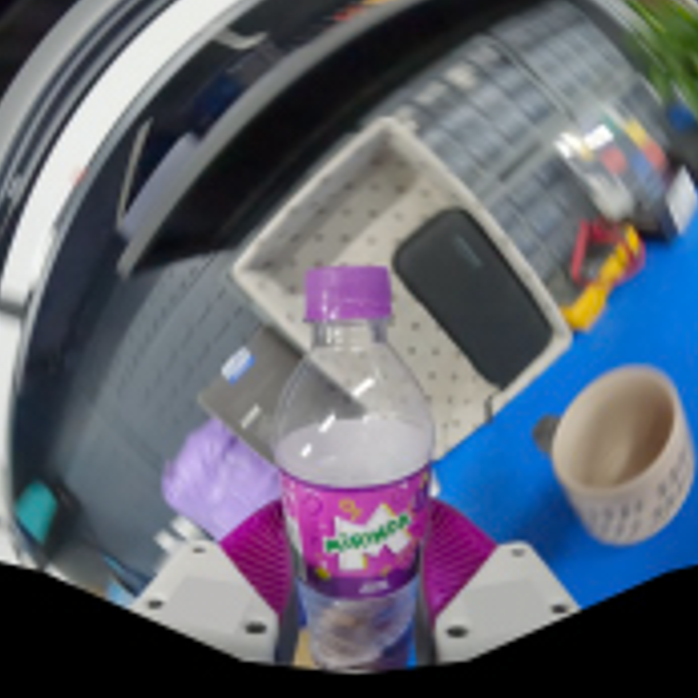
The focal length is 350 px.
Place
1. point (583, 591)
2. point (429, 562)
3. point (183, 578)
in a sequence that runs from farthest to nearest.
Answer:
point (583, 591) → point (429, 562) → point (183, 578)

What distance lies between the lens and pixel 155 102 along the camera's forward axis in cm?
37.0

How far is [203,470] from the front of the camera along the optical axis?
46.9 cm

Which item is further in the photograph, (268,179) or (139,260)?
(268,179)

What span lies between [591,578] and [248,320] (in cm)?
65.2

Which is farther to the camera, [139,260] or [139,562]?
[139,562]

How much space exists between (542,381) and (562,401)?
5.4 cm

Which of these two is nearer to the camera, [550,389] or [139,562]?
[550,389]

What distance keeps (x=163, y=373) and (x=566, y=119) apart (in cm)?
90.4

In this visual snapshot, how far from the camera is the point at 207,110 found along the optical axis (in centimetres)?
42.1

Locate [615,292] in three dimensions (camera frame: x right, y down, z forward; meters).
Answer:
(0.347, -0.075, 0.359)

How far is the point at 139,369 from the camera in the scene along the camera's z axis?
2.305 feet

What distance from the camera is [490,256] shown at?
1.158 feet

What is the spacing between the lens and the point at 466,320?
14.84 inches

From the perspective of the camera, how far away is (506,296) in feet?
1.206

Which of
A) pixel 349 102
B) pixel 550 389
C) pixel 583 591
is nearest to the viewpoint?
pixel 583 591

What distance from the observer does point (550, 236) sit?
0.432m

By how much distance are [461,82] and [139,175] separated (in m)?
0.460

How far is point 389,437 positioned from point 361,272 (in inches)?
1.95

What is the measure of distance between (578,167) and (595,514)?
43.5 cm

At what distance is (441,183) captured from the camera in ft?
1.156

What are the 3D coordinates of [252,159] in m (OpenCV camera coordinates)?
(-0.127, -0.247, 0.401)

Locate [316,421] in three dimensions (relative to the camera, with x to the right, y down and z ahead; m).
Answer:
(-0.010, 0.021, 0.102)
